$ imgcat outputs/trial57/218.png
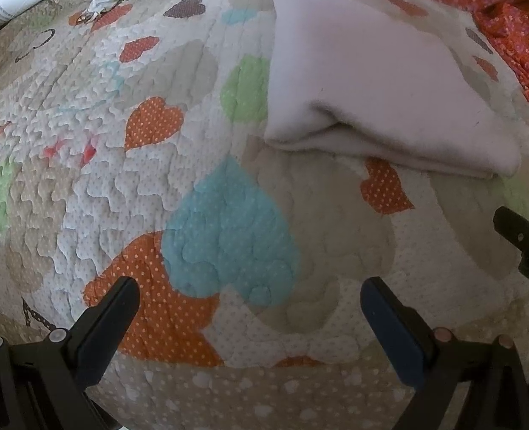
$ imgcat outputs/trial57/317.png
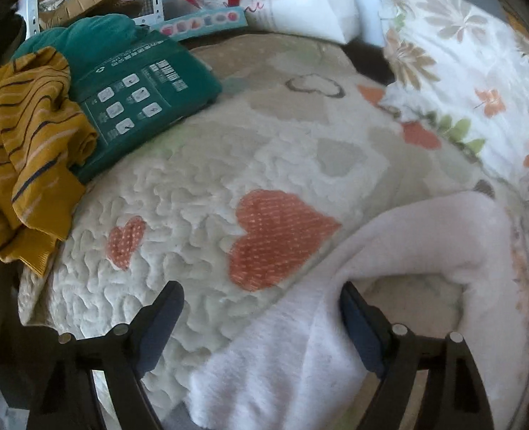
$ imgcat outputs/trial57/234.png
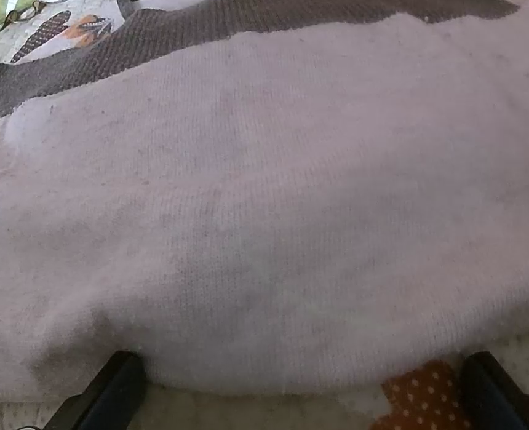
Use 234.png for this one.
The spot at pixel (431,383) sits 94 mm from the camera.
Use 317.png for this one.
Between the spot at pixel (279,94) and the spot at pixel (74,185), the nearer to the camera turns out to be the spot at pixel (74,185).
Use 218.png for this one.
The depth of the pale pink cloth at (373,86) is 161 mm.
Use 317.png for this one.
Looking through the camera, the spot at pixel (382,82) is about 399 mm away.
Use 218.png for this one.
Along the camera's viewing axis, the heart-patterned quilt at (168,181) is 174 mm out.
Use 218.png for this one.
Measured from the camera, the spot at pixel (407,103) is 160 mm away.
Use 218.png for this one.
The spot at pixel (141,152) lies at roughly 185 mm from the camera.
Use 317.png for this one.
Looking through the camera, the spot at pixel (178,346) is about 118 mm away.
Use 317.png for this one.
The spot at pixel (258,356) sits 107 mm from the camera.
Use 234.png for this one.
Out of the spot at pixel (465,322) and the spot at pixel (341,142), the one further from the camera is the spot at pixel (341,142).
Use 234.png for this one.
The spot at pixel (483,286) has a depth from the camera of 85 mm.
